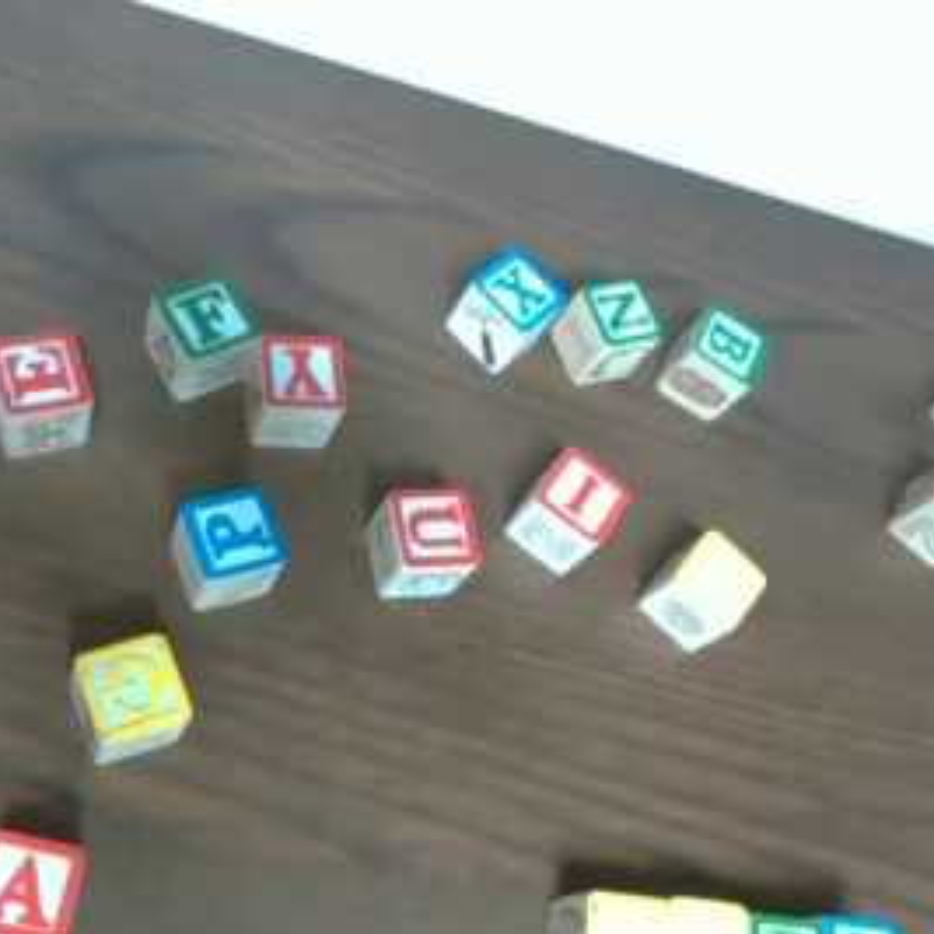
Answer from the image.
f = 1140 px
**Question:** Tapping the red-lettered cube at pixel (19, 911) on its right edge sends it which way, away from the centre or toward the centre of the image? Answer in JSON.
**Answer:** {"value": "away from the centre"}

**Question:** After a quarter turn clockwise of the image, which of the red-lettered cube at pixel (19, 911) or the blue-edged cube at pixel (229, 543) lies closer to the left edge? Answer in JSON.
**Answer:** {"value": "the red-lettered cube"}

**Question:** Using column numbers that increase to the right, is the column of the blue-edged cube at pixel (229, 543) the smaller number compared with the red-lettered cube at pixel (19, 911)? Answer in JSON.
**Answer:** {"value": "no"}

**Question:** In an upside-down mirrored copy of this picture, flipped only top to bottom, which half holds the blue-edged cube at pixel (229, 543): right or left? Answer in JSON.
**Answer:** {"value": "left"}

